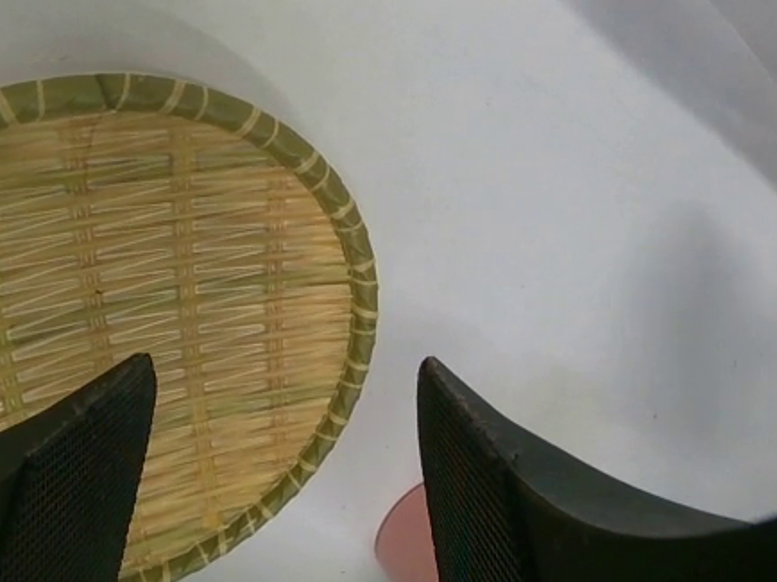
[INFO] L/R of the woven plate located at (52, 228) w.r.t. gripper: Left
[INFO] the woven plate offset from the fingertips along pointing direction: 2 in
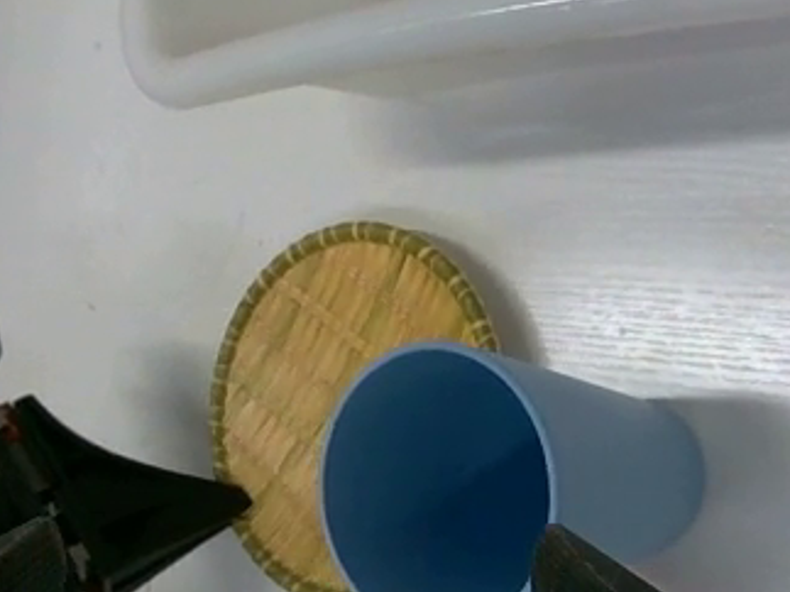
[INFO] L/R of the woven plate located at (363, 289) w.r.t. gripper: Right
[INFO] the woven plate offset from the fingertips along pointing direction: 10 in
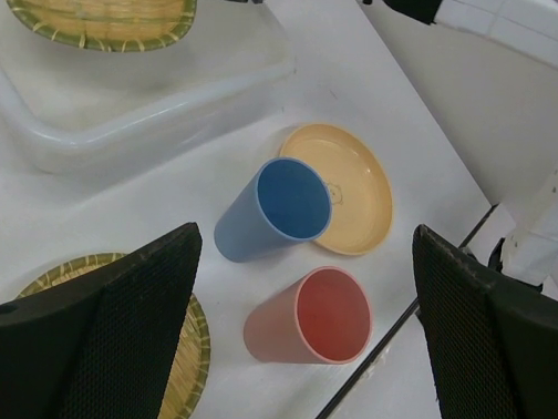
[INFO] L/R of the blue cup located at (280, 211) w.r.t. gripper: Left
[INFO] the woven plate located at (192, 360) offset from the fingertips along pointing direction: 2 in
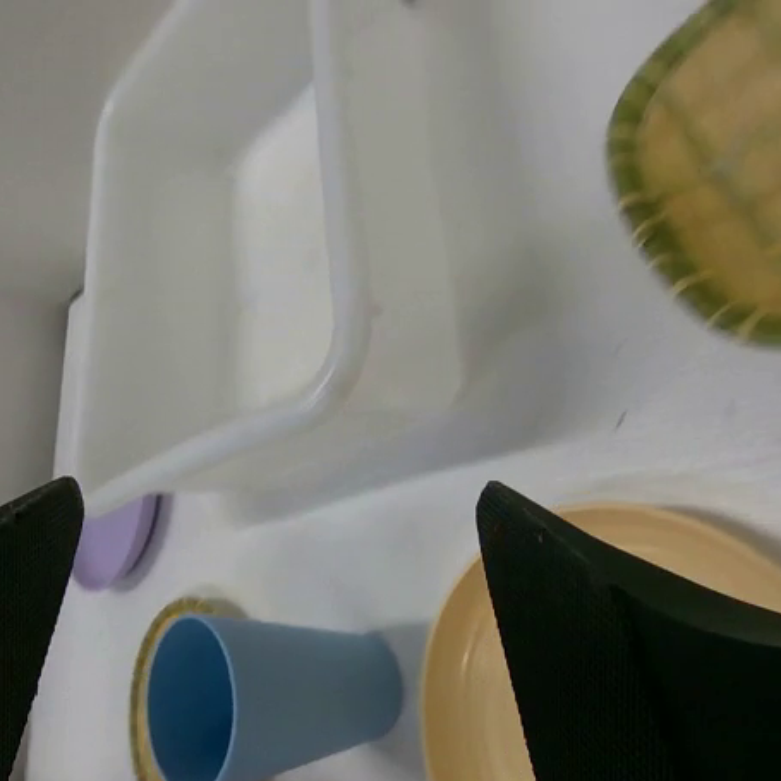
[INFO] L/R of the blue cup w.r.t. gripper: Left
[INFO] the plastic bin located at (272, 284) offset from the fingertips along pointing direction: 14 in
